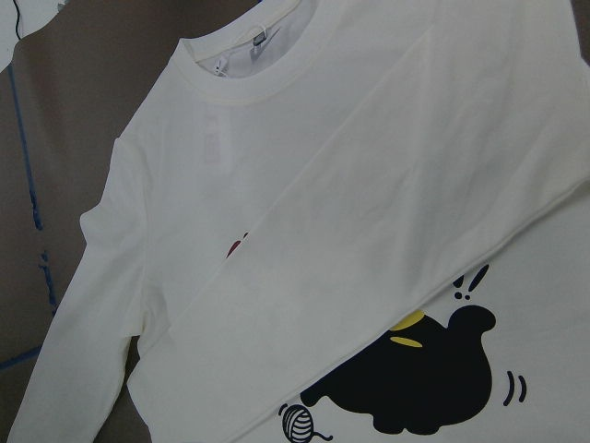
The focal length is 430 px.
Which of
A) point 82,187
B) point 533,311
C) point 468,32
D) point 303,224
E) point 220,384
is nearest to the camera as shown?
point 533,311

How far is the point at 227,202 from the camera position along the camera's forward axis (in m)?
0.402

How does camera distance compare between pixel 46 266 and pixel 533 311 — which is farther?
pixel 46 266

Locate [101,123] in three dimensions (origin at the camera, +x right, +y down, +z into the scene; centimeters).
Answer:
(-22.8, -11.4, 50.0)

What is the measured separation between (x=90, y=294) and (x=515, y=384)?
0.437m

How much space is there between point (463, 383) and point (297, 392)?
0.437 ft

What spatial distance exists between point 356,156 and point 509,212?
11.9 cm

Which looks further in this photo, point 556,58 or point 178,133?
point 178,133

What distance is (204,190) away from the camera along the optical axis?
416 millimetres

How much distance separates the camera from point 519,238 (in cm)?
27.6

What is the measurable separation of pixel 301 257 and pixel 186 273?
0.434ft

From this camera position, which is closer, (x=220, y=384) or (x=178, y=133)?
(x=220, y=384)

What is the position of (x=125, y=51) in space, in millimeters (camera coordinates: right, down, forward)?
(-194, -192, 485)

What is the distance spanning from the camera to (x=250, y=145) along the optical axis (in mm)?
392

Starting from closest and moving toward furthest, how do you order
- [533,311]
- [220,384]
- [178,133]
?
1. [533,311]
2. [220,384]
3. [178,133]

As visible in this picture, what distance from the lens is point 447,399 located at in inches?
11.60

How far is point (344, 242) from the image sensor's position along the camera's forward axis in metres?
0.338

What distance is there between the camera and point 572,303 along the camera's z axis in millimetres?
261

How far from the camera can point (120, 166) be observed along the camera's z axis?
48.0 cm

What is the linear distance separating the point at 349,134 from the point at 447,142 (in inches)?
3.05

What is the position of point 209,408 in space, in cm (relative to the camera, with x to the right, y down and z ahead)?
(-8.1, 17.6, 39.9)

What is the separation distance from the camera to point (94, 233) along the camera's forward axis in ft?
1.624

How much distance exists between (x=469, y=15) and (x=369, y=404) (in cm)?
29.4
